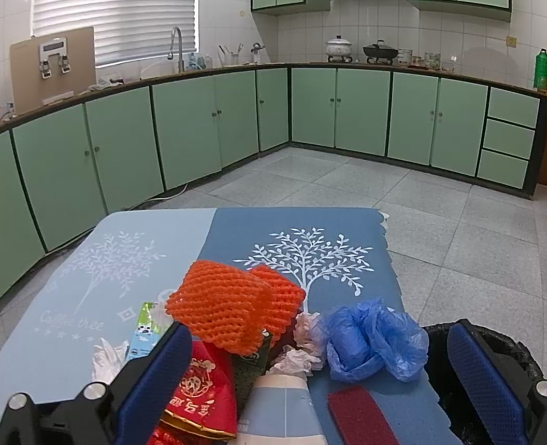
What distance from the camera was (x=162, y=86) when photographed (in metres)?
1.711

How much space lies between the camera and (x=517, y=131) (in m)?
1.580

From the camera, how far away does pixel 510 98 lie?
1.522 meters

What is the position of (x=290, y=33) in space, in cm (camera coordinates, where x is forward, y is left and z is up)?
(290.2, -11.7, 197.3)

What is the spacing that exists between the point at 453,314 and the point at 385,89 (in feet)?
5.733

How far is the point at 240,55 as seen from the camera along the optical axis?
2696mm

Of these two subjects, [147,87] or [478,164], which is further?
[478,164]

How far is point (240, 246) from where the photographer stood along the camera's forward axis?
525mm

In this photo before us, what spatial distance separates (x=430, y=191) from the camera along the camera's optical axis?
6.130ft

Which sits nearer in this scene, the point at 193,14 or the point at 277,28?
the point at 193,14

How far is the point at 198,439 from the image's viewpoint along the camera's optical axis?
223 millimetres

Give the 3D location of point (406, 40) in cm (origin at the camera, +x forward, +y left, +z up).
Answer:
(224.1, -108.5, 159.6)

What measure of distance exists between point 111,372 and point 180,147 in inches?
72.76

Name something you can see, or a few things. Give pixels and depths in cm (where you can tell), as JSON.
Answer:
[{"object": "crumpled blue plastic bag", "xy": [371, 340], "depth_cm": 27.4}, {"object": "orange foam net", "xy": [235, 308]}, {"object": "small green-and-white wrapper", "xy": [144, 326], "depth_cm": 33.8}, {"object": "flattened pale blue paper cup", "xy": [280, 422], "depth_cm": 22.1}]

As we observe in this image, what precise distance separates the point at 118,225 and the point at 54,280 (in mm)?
190

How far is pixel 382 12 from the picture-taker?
2.250m

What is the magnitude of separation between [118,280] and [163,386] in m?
0.435
